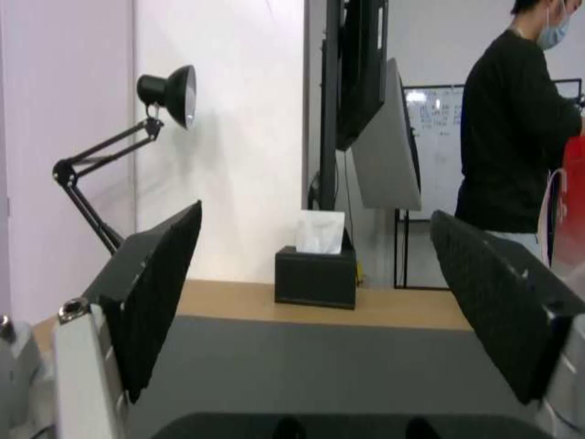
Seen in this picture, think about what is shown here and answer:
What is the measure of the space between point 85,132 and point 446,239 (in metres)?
1.05

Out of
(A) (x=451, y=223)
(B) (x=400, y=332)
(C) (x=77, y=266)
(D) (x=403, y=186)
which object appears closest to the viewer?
(A) (x=451, y=223)

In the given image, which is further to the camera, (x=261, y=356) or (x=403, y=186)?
(x=403, y=186)

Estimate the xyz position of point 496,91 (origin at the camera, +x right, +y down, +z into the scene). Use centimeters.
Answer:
(85.9, -40.3, 122.6)

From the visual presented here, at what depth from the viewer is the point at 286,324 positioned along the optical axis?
0.62 m

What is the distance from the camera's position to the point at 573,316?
0.237 ft

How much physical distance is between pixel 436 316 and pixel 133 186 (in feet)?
2.96

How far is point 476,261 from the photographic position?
10.0 centimetres

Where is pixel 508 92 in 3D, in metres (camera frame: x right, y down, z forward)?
(0.879, -0.386, 1.185)

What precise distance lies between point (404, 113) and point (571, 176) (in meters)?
1.35

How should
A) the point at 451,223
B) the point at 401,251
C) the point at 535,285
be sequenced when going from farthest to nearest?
the point at 401,251
the point at 451,223
the point at 535,285

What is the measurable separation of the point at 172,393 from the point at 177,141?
673 millimetres

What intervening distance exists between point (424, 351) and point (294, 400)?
261 mm

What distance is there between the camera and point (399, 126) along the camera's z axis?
175.8 cm

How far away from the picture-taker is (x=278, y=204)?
2.988 feet

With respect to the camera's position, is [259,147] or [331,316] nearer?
[331,316]

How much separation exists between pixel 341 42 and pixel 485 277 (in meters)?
1.06

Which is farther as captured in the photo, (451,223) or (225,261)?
(225,261)

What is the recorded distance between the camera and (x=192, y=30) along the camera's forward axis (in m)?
0.91

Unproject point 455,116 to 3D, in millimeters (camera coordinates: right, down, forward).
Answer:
(1512, -715, 2704)

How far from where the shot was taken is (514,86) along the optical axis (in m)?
1.17

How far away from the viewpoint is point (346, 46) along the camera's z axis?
1.02m

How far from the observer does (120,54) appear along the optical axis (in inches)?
34.83
